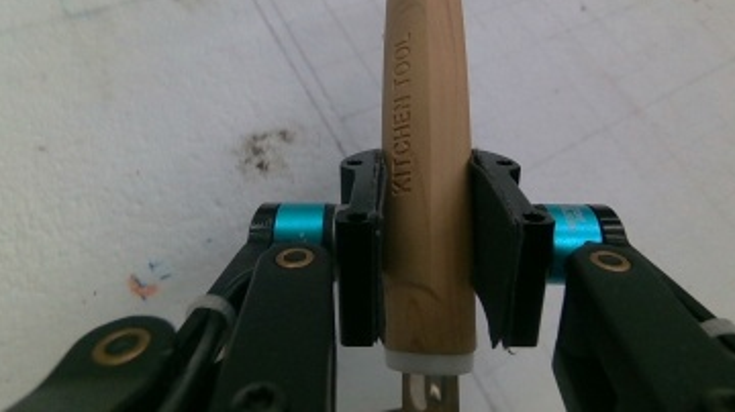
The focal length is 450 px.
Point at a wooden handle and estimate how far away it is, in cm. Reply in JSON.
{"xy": [427, 121], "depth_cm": 9.6}
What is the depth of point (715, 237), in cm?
17.1
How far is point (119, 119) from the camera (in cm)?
14.8
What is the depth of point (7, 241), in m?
0.126
